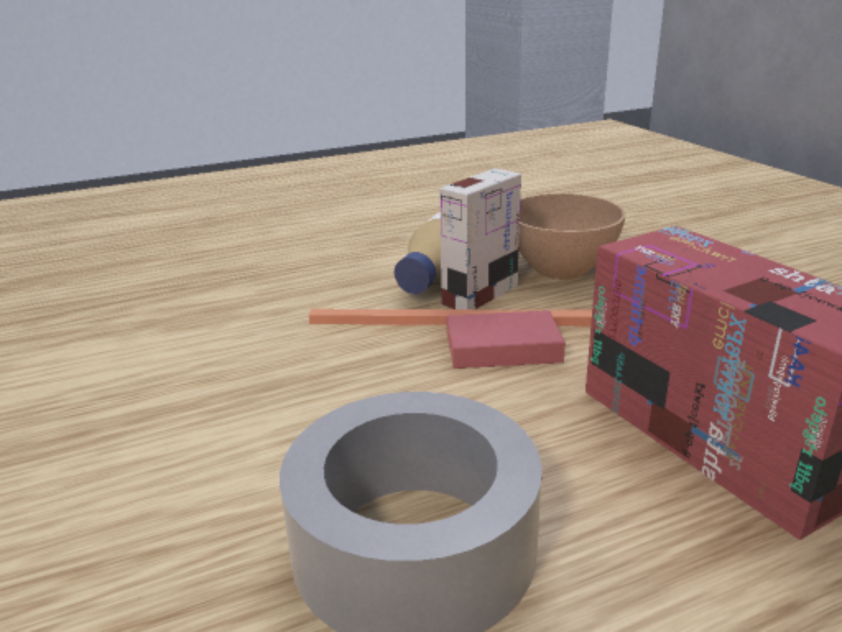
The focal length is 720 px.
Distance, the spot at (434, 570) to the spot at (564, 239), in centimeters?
about 34.1 cm

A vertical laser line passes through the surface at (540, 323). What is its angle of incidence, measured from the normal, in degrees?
about 0 degrees

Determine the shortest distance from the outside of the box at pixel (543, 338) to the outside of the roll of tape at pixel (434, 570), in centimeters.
about 10.1 cm

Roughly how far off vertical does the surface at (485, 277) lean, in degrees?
about 0 degrees

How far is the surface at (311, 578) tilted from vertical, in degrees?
about 0 degrees

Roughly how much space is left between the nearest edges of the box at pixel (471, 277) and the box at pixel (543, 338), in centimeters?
about 3.1 cm

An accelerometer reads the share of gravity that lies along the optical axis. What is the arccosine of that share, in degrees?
about 63 degrees

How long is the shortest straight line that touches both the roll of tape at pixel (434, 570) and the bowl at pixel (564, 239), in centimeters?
about 23.4 cm

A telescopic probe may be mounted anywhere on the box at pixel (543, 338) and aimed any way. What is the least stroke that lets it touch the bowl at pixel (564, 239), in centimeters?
about 6.9 cm

